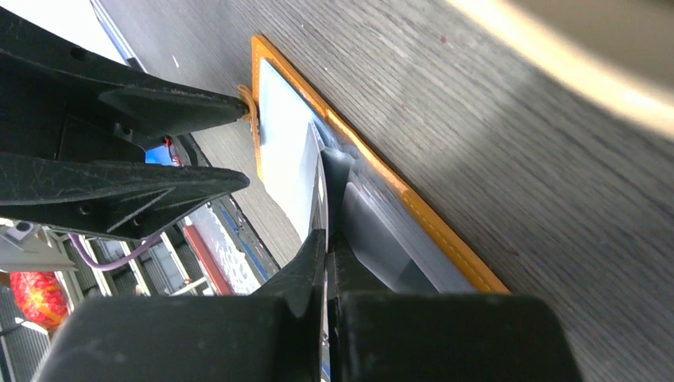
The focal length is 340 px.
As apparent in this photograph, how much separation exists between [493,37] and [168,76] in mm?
358

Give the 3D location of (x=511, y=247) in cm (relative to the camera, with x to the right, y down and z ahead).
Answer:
(4.8, 1.4, 9.1)

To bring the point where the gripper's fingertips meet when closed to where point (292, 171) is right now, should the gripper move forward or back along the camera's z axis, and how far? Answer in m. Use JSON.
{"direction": "forward", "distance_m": 0.026}

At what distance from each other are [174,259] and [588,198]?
4017 mm

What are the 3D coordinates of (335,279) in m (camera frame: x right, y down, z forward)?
(0.001, 0.022, 0.089)

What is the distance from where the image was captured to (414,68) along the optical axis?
0.300 feet

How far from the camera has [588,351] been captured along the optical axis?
86 mm

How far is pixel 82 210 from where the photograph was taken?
16.8 centimetres

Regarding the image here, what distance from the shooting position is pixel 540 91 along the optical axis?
6.8cm

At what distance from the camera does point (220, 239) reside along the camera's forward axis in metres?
0.526

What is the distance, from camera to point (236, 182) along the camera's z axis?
0.581ft

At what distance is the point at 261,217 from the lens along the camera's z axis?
0.953ft

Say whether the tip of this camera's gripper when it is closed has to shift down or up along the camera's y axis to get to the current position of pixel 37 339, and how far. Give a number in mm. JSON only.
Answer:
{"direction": "down", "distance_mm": 1296}

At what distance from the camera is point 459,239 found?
4.14 inches

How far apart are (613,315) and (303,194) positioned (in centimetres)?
12.8

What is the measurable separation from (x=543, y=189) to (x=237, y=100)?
0.517ft

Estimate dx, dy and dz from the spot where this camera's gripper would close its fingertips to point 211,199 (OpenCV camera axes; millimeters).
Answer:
(-65, -16, 43)

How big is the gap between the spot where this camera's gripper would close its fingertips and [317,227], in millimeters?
6

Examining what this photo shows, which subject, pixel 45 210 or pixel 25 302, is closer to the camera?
pixel 45 210

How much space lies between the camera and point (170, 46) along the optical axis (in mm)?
290

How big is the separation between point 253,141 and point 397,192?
0.134 m

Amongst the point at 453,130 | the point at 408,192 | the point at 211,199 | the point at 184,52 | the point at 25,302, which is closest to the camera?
the point at 453,130

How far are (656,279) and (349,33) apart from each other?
3.80 inches

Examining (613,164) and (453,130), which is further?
(453,130)

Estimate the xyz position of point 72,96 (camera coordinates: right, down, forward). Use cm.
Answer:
(-13.0, -4.9, 17.0)

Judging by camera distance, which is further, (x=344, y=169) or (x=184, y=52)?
(x=184, y=52)

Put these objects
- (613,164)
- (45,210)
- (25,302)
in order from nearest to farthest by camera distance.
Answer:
(613,164) < (45,210) < (25,302)
